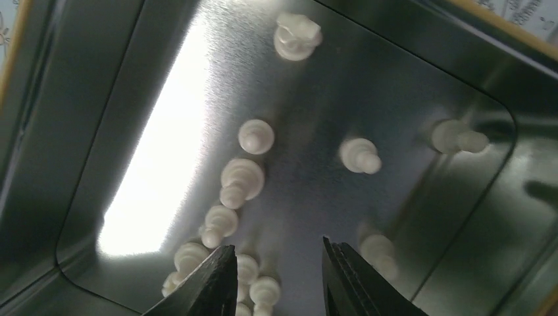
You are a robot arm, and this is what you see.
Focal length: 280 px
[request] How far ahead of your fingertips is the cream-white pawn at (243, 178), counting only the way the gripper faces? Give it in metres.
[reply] That'd be 0.041 metres.
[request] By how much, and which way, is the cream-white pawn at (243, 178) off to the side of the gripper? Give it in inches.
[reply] Around 0.8 inches left.
